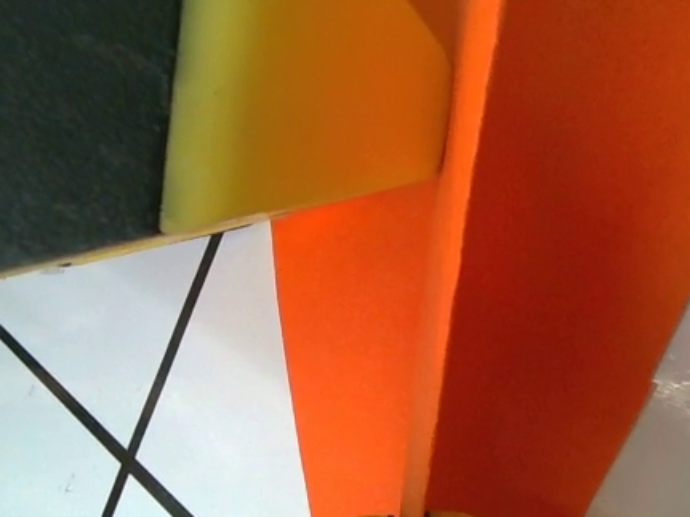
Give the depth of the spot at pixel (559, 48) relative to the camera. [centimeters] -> 10.3 centimeters
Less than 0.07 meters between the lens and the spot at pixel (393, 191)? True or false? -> false
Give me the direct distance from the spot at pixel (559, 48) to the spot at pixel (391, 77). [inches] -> 1.8 inches
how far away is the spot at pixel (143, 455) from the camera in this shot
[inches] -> 6.1 inches
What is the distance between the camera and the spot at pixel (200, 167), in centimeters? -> 5.4 centimeters
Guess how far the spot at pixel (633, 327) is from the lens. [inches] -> 3.6 inches
